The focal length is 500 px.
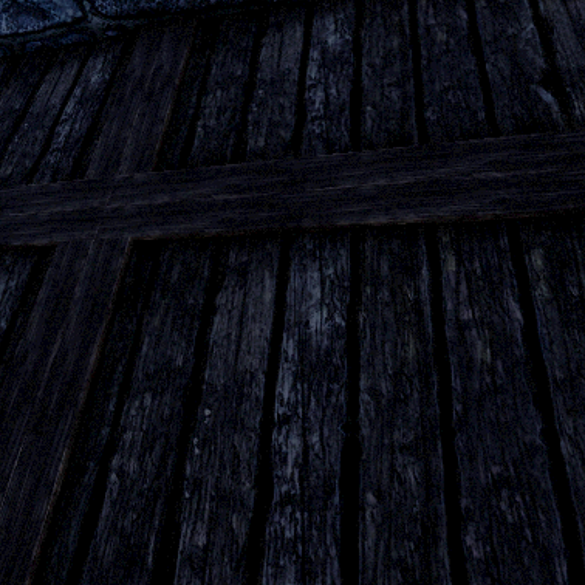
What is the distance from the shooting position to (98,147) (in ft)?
6.64

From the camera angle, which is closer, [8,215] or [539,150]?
[539,150]

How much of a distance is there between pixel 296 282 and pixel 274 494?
60 centimetres

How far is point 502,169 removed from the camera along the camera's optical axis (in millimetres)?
1552

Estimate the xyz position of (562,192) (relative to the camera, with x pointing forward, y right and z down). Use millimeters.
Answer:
(1470, 779, -295)

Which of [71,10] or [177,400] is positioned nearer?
[177,400]

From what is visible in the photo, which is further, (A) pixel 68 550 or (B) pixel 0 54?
(B) pixel 0 54

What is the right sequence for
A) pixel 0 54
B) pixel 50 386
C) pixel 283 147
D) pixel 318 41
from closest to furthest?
1. pixel 50 386
2. pixel 283 147
3. pixel 318 41
4. pixel 0 54

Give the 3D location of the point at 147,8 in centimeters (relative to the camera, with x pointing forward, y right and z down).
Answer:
(237, -74, -144)

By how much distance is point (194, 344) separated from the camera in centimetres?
152

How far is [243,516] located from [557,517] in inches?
27.7

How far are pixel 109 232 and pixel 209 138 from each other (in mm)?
559

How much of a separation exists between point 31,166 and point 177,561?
1749 millimetres

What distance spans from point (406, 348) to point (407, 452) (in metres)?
0.27

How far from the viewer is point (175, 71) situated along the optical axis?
2.17 m

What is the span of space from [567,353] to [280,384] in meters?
0.73

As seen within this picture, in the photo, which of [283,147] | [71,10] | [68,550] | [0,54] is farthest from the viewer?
[0,54]

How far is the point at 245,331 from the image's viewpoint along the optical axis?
1498 mm

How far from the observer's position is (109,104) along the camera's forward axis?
2.22m

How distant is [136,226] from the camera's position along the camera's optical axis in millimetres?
1756

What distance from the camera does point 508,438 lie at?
1223mm

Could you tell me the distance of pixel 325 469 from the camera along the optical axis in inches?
50.0

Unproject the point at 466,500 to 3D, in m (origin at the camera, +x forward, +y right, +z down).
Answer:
(1.18, 0.39, 0.47)
